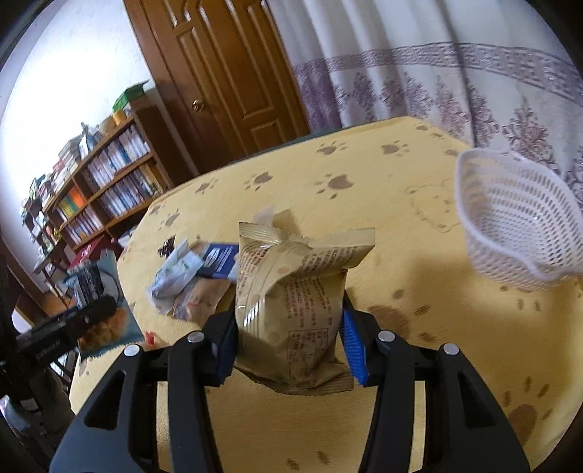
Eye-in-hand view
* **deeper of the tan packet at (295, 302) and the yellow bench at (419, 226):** yellow bench
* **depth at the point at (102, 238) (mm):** 1283
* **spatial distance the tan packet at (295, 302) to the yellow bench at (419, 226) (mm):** 207
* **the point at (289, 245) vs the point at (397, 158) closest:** point at (289, 245)
